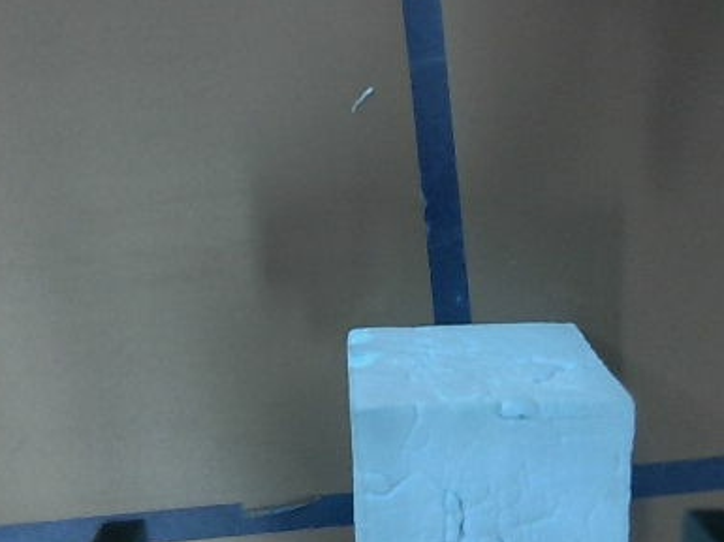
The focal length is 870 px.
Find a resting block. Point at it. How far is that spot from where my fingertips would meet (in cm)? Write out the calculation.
Where the fingertips would meet: at (409, 534), depth ≈ 16.0 cm
Resting block: at (493, 430), depth ≈ 18.0 cm
Forward = object depth - fingertip depth = 18.0 - 16.0 = 2.0 cm
Right of the fingertips ≈ 1.9 cm
Down from the fingertips ≈ -1.4 cm
Total distance = √(forward² + right² + down²) = √(2.0² + 1.9² + (-1.4)²) = 3.1 cm
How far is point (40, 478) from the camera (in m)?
0.248
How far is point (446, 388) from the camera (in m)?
0.191
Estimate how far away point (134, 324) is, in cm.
24.0
